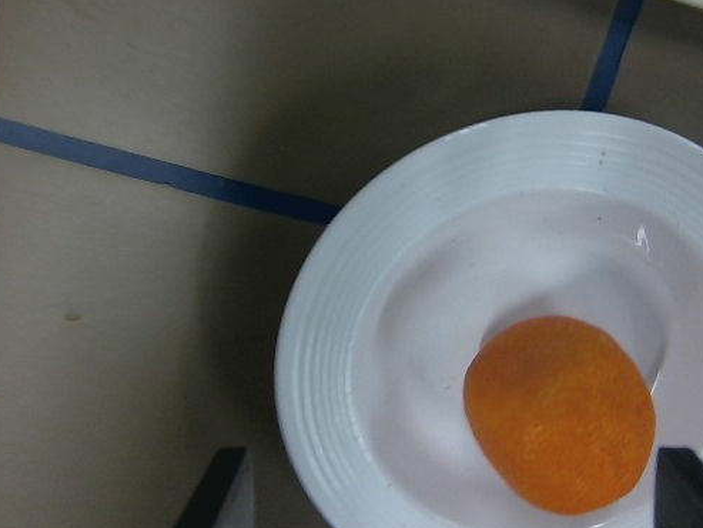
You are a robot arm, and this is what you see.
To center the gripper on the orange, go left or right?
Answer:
Right
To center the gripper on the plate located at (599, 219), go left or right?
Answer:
Right
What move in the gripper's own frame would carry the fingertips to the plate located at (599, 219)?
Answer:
Right 2.7 inches, up 1.9 inches and forward 4.4 inches
